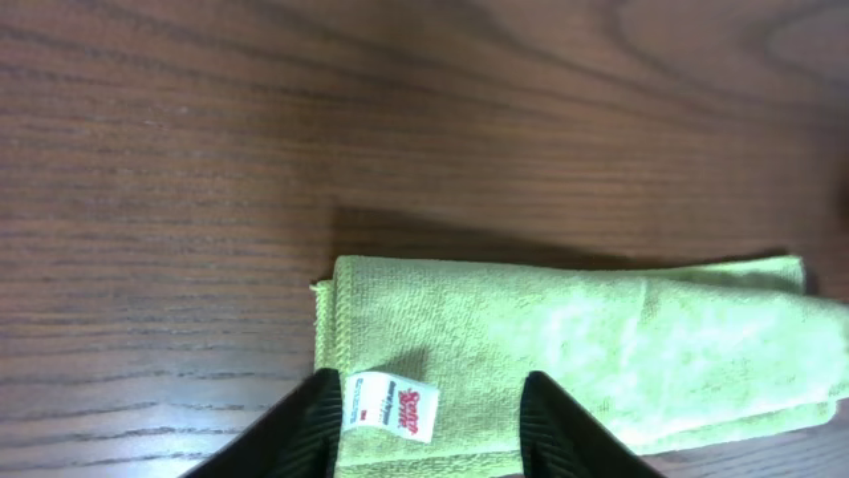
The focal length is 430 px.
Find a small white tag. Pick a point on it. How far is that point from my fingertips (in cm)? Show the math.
Where the fingertips would meet: at (423, 392), depth ≈ 9.5 cm
Small white tag: at (390, 402), depth ≈ 16.0 cm
Forward = object depth - fingertip depth = 16.0 - 9.5 = 6.5 cm
Right of the fingertips ≈ -1.3 cm
Down from the fingertips ≈ 2.7 cm
Distance = sqrt(forward^2 + right^2 + down^2) = sqrt(6.5^2 + (-1.3)^2 + 2.7^2) = 7.2 cm
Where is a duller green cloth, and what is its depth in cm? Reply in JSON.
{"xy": [694, 352], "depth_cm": 21.4}
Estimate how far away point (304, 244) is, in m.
0.179
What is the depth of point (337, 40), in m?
0.181
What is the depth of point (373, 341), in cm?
15.8
